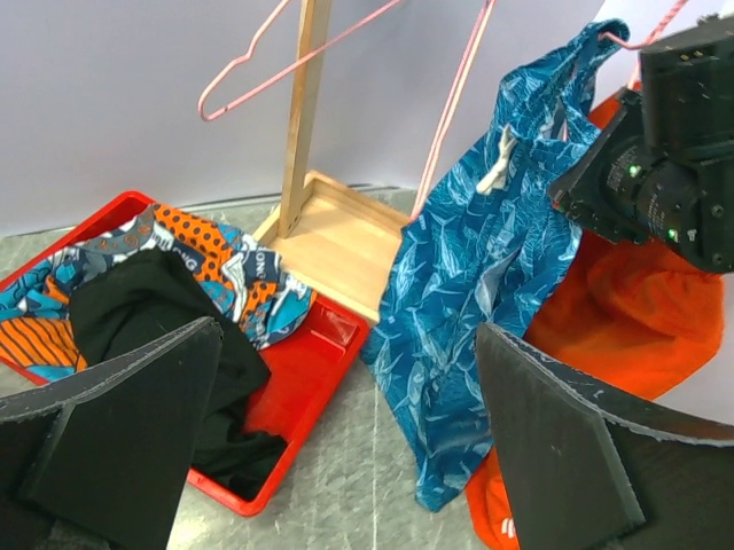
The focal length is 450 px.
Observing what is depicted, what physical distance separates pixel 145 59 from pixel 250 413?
0.488 metres

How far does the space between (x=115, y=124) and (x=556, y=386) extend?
2.338ft

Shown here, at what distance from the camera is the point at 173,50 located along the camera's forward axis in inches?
22.95

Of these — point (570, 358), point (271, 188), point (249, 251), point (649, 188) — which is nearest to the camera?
point (649, 188)

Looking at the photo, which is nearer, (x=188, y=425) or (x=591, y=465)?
(x=591, y=465)

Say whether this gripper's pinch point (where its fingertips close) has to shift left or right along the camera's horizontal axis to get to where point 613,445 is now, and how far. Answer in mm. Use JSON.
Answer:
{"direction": "right", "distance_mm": 43}

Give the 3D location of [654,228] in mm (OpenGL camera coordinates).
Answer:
(166, 28, -256)

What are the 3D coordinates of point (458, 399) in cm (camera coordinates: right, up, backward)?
(10.2, -13.4, -49.3)

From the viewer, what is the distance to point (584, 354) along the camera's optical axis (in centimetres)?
48.2

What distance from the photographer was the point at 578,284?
0.530m

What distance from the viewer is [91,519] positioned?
0.265 feet

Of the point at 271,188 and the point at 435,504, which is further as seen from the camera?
the point at 271,188

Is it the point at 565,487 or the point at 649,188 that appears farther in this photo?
the point at 649,188

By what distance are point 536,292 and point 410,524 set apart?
0.358m

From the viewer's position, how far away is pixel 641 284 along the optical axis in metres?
0.414

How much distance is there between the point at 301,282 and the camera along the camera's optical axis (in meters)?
0.659

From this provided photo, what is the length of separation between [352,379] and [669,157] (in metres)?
0.529

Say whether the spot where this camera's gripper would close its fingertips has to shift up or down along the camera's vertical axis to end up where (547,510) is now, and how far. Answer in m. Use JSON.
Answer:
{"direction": "down", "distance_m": 0.030}

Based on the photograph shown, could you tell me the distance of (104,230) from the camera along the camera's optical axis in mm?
666

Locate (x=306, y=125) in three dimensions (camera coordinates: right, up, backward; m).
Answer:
(-0.082, 0.212, -0.624)

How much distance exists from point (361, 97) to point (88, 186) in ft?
1.510

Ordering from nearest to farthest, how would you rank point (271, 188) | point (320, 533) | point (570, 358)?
1. point (570, 358)
2. point (320, 533)
3. point (271, 188)

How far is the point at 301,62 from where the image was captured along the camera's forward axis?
52.6 centimetres

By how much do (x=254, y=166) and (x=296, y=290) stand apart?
0.280 meters

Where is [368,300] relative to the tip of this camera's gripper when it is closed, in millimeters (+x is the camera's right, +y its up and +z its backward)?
(11, -21, -609)

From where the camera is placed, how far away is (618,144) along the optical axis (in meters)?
0.309

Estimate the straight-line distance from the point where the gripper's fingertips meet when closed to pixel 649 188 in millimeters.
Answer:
217
